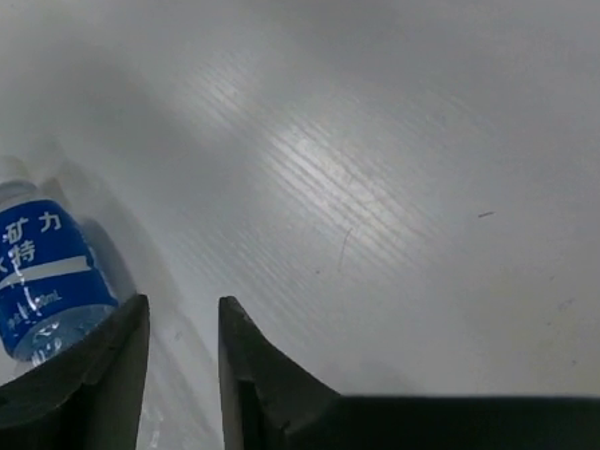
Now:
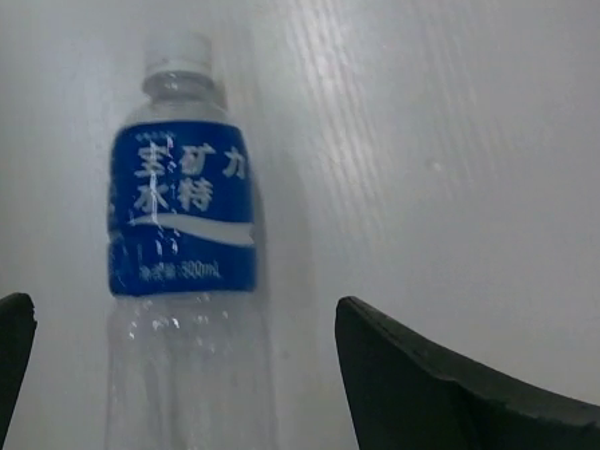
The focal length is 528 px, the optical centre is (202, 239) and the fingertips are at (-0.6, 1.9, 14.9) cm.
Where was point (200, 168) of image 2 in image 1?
[20, 234]
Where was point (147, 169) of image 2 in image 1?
out of view
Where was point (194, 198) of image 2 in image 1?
[24, 256]
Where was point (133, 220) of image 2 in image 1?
out of view
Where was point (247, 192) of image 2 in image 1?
[74, 235]
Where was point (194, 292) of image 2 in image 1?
[48, 319]
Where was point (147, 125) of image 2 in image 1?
out of view
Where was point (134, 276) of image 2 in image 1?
[8, 330]
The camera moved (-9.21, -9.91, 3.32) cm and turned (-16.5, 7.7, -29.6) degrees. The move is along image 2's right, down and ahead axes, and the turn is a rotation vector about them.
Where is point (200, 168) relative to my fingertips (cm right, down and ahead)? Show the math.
Match in image 1: (20, 234)
Lens distortion: small
Without the rotation = (20, 234) rotated by (16.5, -7.7, 29.6) degrees = (-6, -45)
Shift in y = -45 - 168 = -213 px
Pixels from centre = -45 - 239 = -284 px
Depth = (focal length * move down - pixels from centre * move ahead) / shift = (528 * (-9.91) - (-284) * 3.32) / (-213) = (-5232.48 - (-942.88)) / (-213) = -4289.6 / (-213) = 20.1 cm
Right of the camera = (x - centre x) * depth / focal length = (200 - 202) * 20.1 / 528 = -0.1 cm
Down from the camera = (y - centre y) * depth / focal length = (168 - 239) * 20.1 / 528 = -2.7 cm
From the fingertips = (right, down, depth) - fingertips = (-0.1, -2.7, 20.1) - (-0.6, 1.9, 14.9) = (0.5, -4.6, 5.2) cm
If I closed now, would that point be between the fingertips? no
